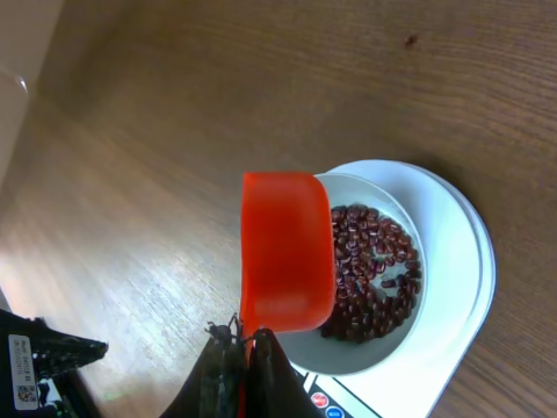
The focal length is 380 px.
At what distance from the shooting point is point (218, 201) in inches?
15.95

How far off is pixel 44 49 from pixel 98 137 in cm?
35.9

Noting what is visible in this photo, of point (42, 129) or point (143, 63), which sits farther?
point (42, 129)

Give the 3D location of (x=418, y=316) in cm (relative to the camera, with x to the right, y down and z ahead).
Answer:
(7.1, 5.5, 19.7)

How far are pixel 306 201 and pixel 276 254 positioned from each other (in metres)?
0.02

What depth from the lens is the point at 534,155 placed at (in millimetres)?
254

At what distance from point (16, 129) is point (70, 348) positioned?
768mm

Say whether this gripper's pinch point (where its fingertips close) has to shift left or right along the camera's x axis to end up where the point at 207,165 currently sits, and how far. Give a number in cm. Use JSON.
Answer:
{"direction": "left", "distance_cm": 7.4}

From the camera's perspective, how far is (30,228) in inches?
26.70

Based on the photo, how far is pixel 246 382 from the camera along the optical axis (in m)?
0.07

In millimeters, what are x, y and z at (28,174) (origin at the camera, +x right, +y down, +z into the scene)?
(-508, -70, 724)

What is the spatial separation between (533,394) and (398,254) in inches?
4.43

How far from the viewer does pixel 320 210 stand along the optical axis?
0.12 meters

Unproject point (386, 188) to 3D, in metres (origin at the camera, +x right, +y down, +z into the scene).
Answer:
(0.073, -0.014, 0.262)

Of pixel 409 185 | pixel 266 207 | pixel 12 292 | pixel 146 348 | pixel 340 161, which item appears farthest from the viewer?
pixel 12 292

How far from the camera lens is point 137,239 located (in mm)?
479

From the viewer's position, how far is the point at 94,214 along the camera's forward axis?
0.55 m

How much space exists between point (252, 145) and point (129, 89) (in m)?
0.27

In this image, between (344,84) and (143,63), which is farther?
(143,63)

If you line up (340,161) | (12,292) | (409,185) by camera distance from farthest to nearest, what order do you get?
(12,292), (340,161), (409,185)

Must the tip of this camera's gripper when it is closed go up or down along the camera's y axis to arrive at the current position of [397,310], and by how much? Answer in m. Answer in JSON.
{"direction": "down", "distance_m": 0.029}

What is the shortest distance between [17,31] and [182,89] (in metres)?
0.52

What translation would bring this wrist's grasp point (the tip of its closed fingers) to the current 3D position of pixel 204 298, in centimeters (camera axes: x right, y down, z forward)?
(-7.1, 6.1, 30.2)

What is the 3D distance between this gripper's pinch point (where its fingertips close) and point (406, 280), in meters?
0.17

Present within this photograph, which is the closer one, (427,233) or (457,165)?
(427,233)

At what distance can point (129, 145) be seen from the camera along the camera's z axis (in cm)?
52.4

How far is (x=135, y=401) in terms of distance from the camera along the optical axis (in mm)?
436
